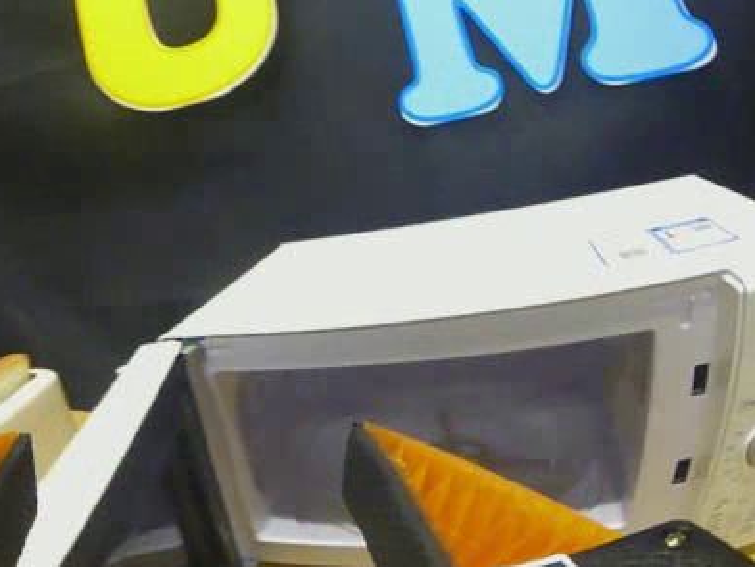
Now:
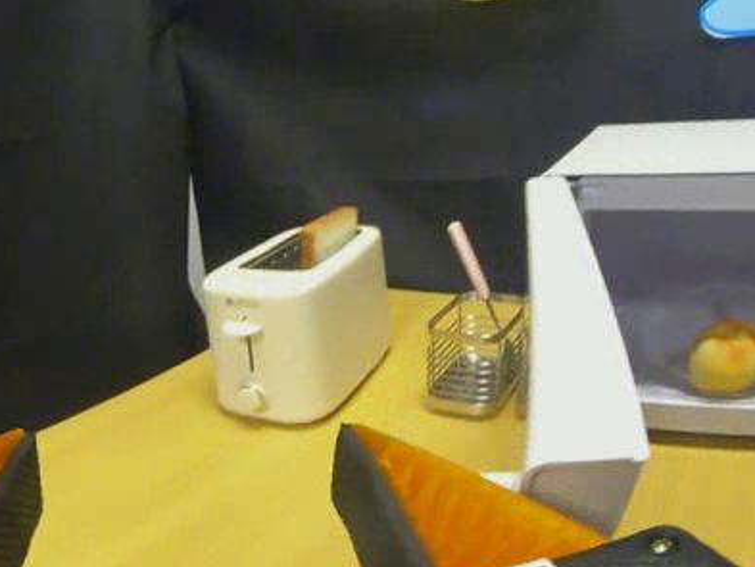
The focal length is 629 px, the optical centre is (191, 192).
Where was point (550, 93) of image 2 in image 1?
[248, 202]
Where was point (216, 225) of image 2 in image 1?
out of view
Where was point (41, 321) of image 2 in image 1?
out of view
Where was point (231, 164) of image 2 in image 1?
out of view
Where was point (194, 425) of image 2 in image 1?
out of view
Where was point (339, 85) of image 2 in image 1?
[30, 206]
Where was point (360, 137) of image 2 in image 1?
[56, 259]
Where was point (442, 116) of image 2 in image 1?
[134, 233]
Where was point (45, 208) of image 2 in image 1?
out of view
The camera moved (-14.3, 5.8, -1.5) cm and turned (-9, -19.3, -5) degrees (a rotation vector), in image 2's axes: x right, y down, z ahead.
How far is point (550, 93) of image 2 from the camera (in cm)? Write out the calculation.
Match in image 1: (248, 202)
Lens distortion: too large to triangulate
Depth ≈ 68.7 cm
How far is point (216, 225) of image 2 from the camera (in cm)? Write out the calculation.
Match in image 1: out of view, so can't triangulate
Depth ≈ 114.4 cm
